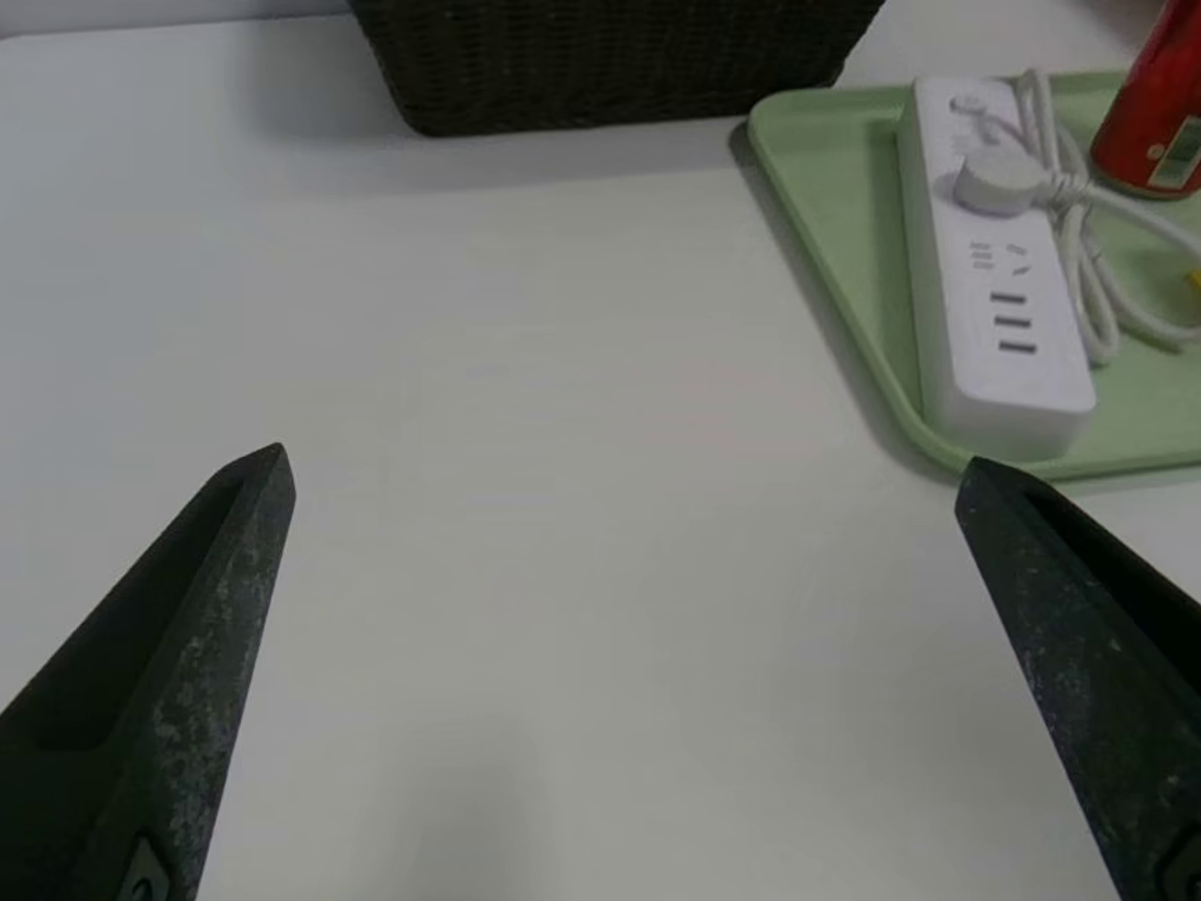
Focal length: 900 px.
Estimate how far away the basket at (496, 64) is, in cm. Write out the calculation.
Actual size ≈ 23.5 cm
Edges: (382, 68), (841, 68)
Size in pixels = 841 − 382 = 459 px
Depth = focal length × actual size ÷ size in pixels = 900 × 23.5 ÷ 459 = 46.1 cm
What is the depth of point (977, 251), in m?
0.353
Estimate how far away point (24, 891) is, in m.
0.062
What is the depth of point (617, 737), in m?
0.263
